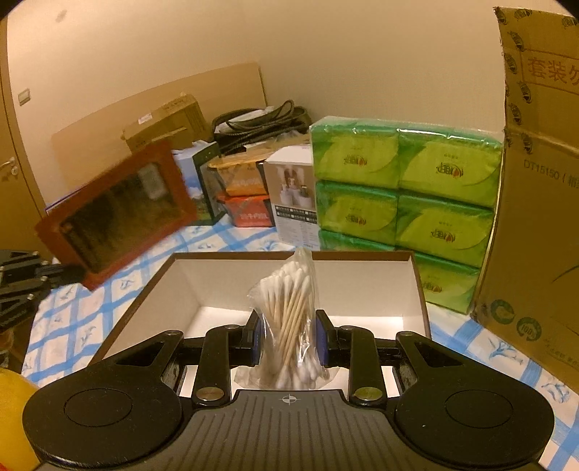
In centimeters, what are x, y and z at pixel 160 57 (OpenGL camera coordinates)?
(-74.0, 110.9, -114.1)

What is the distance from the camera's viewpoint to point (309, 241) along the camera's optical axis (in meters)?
0.536

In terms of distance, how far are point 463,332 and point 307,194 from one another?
0.341 meters

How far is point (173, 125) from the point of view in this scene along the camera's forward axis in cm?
117.2

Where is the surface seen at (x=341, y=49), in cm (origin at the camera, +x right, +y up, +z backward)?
(22.2, 83.9, -89.2)

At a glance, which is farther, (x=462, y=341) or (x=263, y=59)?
(x=263, y=59)

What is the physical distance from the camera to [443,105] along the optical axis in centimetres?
68.3

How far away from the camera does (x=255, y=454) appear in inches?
1.54

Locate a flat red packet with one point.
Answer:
(115,209)

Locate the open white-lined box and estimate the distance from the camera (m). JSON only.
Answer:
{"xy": [362, 286], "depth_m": 0.344}

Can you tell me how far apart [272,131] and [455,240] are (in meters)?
1.062

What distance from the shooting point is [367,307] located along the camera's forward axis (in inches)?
14.34

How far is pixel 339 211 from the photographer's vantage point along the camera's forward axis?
407 millimetres

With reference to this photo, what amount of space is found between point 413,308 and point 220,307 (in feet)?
1.000

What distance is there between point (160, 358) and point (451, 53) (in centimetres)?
95.1

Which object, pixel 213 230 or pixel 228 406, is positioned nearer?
pixel 228 406

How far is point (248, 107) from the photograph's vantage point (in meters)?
1.527

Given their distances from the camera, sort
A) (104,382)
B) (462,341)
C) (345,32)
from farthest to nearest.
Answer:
(345,32), (462,341), (104,382)

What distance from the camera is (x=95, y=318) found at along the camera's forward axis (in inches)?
18.51
